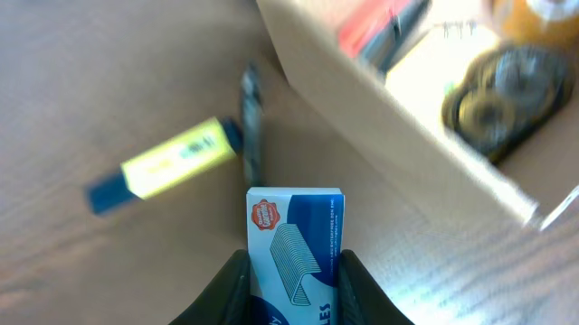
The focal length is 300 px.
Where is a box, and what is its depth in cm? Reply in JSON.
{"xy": [294, 215], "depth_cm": 8.5}
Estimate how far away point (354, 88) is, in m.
0.120
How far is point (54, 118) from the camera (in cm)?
24.3
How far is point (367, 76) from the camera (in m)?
0.103
